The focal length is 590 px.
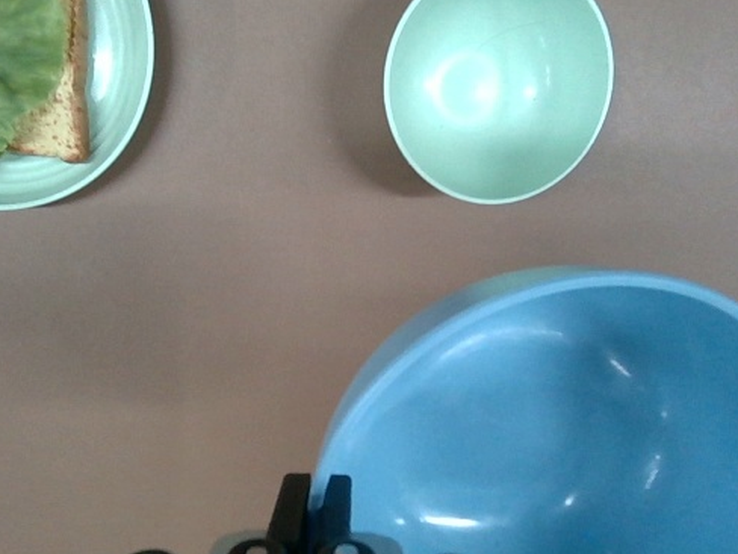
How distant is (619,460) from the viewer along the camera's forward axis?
18.7 cm

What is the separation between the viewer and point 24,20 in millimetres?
318

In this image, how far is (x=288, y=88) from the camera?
1.239 ft

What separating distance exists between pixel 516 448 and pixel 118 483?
1.150 feet

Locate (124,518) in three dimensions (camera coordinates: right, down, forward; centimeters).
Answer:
(-18.9, 18.7, 43.7)

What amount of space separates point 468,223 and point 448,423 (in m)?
0.249

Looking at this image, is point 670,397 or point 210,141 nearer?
point 670,397

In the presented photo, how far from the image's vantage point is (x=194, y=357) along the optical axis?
1.353ft

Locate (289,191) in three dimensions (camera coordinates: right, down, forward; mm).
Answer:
(-53, -57, 394)

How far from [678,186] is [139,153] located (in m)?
0.375

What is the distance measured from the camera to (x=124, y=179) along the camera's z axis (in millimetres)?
377

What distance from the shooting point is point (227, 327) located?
41.0 centimetres

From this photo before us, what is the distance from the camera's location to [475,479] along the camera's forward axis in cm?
19.3

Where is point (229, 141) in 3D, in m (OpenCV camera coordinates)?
(-0.090, -0.087, 0.380)

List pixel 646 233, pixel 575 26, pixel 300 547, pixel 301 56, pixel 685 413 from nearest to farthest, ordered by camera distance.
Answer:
pixel 300 547 < pixel 685 413 < pixel 575 26 < pixel 301 56 < pixel 646 233

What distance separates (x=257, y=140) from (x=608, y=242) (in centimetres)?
26.1

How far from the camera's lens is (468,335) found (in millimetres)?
177

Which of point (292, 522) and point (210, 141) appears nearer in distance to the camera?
point (292, 522)

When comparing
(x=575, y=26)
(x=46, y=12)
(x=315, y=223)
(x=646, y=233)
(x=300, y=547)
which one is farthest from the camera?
(x=646, y=233)

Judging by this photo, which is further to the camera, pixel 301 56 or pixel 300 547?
pixel 301 56

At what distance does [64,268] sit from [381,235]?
0.706ft

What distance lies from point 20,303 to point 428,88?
0.306 metres

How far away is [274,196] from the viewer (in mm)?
393
